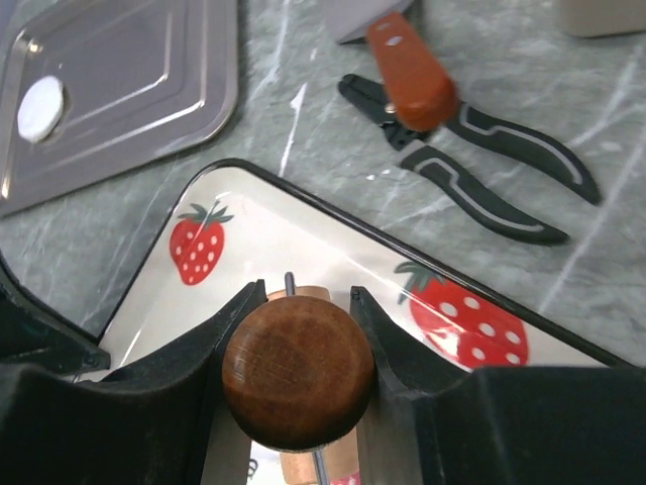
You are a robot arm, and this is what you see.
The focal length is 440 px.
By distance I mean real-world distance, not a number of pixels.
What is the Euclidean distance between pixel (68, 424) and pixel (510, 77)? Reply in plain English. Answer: The distance from pixel (68, 424) to pixel (510, 77) is 11.0 inches.
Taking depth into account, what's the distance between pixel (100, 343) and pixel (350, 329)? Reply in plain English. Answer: The Euclidean distance from pixel (100, 343) to pixel (350, 329) measures 12.2 inches.
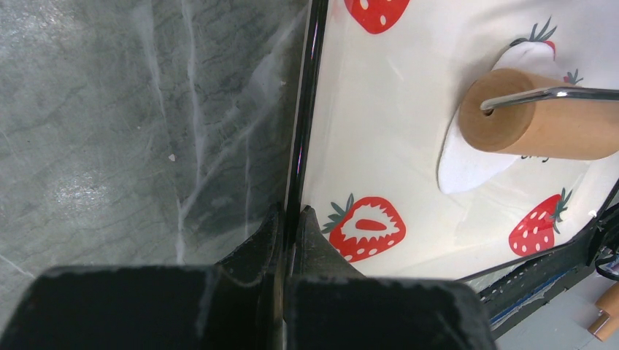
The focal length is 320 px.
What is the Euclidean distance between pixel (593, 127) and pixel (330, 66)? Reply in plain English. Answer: The distance from pixel (593, 127) to pixel (330, 66) is 5.5 inches.
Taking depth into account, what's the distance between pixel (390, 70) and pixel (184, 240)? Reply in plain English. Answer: The Euclidean distance from pixel (390, 70) to pixel (184, 240) measures 4.8 inches.
